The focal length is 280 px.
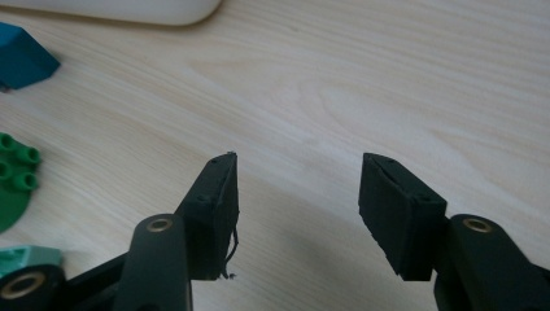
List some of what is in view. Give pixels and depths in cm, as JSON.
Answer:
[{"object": "green studded block", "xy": [14, 176], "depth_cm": 14.6}, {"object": "dark teal block", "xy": [21, 58], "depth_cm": 17.2}]

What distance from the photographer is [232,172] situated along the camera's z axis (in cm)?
9.1

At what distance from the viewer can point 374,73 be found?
180 millimetres

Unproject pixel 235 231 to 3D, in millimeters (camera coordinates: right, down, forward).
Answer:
(-19, 38, 139)

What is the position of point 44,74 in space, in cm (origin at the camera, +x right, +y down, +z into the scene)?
(-15.4, -5.4, 18.7)

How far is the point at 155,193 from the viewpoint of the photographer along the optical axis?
0.153 meters

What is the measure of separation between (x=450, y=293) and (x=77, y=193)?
175 millimetres

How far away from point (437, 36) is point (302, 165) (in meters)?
0.134

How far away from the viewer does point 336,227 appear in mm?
140

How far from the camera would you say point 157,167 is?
0.525ft

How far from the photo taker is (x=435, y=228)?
0.232 feet

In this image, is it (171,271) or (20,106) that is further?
(20,106)

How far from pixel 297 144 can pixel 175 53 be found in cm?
11.0

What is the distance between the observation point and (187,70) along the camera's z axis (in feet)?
0.620

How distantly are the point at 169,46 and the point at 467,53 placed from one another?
0.202 m

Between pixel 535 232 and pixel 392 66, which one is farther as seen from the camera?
pixel 392 66

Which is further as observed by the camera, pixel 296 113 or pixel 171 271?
pixel 296 113

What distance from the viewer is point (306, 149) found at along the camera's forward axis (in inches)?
6.29
